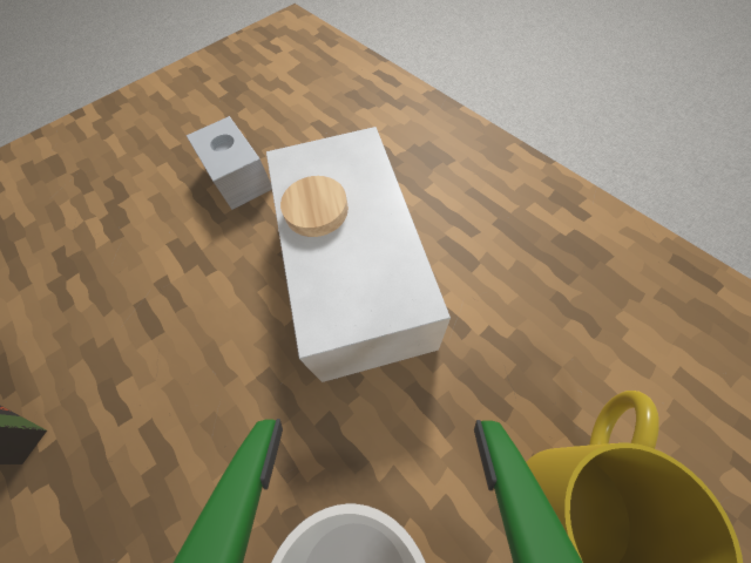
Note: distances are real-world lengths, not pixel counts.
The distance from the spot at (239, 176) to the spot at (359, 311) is 8.1 inches.
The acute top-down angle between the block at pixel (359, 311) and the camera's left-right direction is 75°.
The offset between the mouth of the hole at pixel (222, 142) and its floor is 0.4 inches.
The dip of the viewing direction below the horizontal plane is 63°.
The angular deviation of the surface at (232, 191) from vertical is 0°.
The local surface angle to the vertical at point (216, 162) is 90°.
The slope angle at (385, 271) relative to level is 0°.
